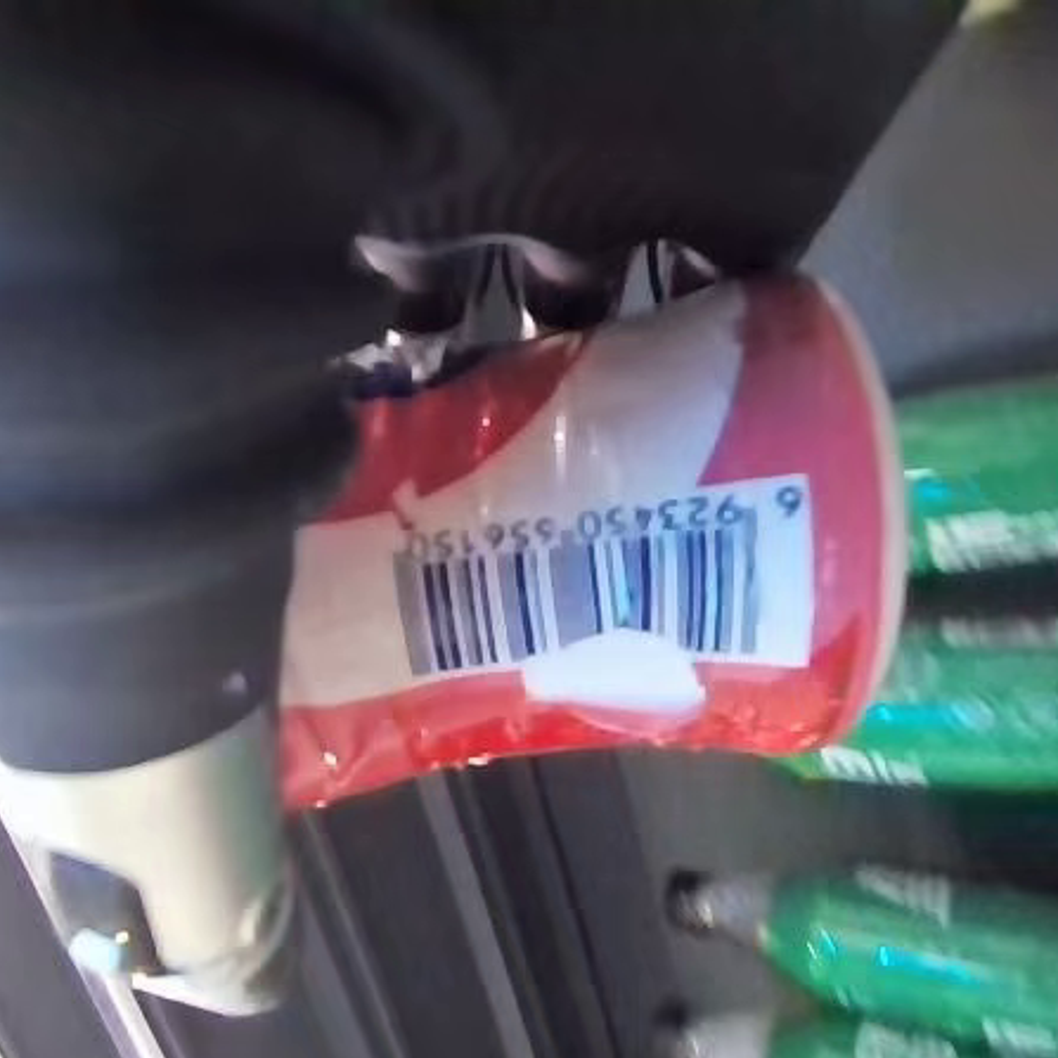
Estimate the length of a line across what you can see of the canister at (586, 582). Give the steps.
Actual size ≈ 5.6 cm
Opposite edges: (558, 337), (606, 746)
Apparent size = √((606 − 558)² + (746 − 337)²) = 412 px
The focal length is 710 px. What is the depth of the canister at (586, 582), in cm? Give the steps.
Distance = focal length × actual size / apparent size = 710 × 5.6 / 412 = 9.7 cm
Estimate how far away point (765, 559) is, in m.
0.087
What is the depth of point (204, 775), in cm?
6.9
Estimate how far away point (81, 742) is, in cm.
6.4
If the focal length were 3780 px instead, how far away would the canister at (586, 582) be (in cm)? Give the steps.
Distance = focal length × actual size / apparent size = 3780 × 5.6 / 412 = 51.4 cm
